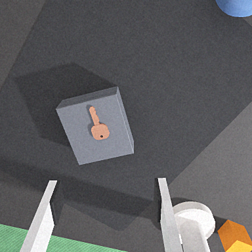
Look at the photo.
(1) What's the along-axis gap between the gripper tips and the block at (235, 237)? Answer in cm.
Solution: 16.2 centimeters.
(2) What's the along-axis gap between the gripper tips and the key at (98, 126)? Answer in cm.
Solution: 17.0 centimeters.
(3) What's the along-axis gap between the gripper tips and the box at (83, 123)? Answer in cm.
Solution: 17.4 centimeters.
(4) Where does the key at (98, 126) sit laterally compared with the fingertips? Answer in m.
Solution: 0.025 meters to the left.
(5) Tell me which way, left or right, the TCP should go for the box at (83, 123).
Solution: Left.
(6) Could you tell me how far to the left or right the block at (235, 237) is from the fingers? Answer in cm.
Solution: 20.4 centimeters to the right.
